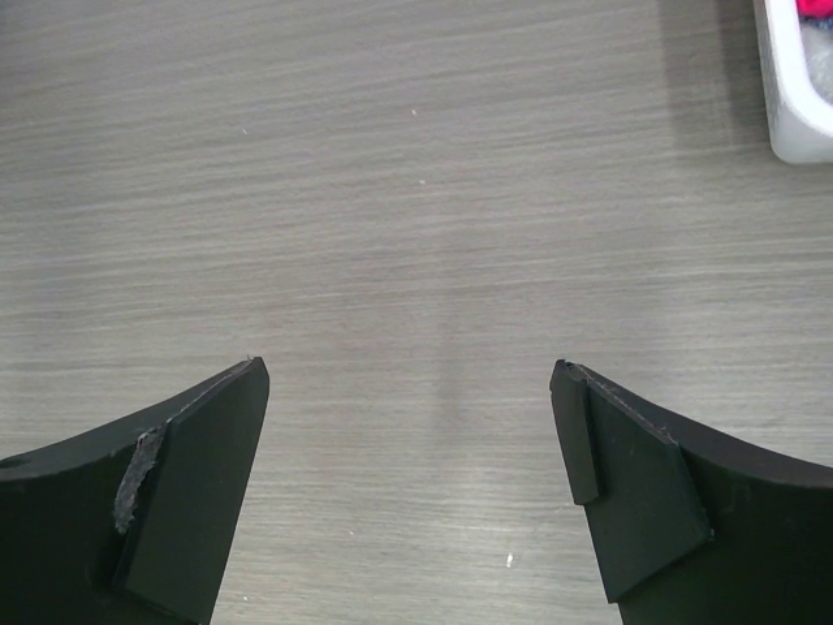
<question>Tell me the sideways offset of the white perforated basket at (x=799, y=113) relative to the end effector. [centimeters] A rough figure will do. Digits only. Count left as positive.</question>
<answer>-19</answer>
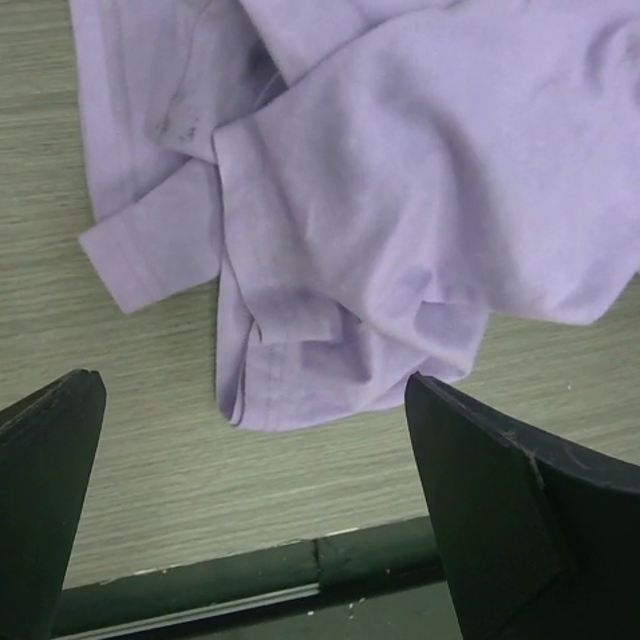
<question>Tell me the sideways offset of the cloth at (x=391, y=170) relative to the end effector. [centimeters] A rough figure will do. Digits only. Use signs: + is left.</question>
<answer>-5</answer>
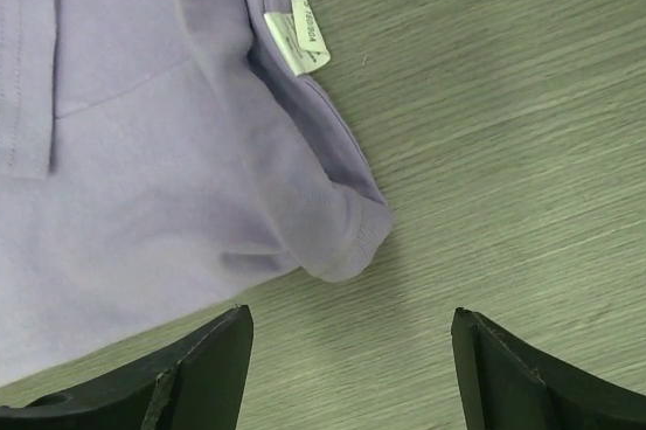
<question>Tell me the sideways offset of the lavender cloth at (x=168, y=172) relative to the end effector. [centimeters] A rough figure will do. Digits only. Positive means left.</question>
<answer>8</answer>
